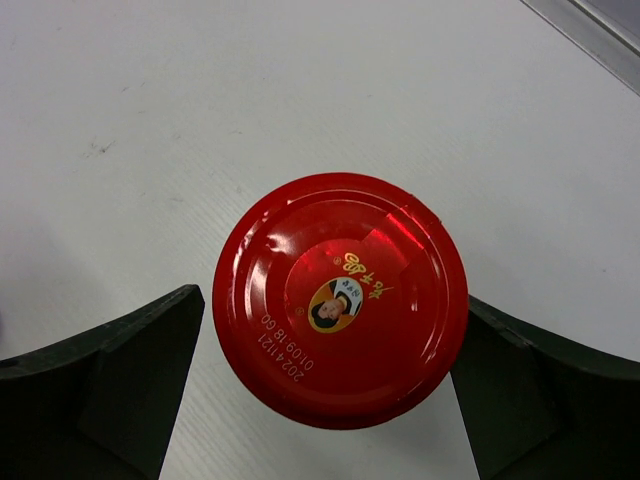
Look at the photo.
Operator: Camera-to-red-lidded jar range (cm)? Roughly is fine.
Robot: about 10 cm
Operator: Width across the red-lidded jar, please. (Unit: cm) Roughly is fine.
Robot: about 7 cm
